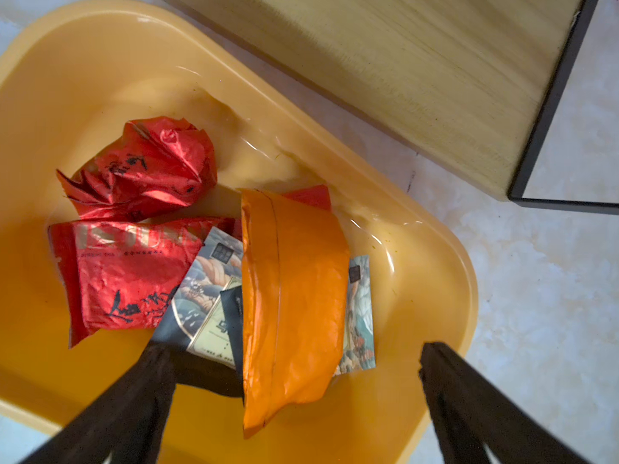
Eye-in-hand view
Query: I'd like to know the vertical offset, gripper frame, from my fingers' line to the orange sachet seen at <296, 249>.
Result: 0.005m up
Query: I'd like to know the vertical offset, gripper frame, from my fingers' line to the red sachet seen at <146, 176>.
A) 0.039m up B) 0.039m down
Result: A) 0.039m up
Query: If you want to line up with the red sachet seen at <146, 176>, is it a left or a right move?
A) right B) left
Result: B) left
Query: In the direction the gripper is pointing, how far off is the orange sachet seen at <296, 249>?
A) 0.021m B) 0.059m C) 0.035m
Result: B) 0.059m
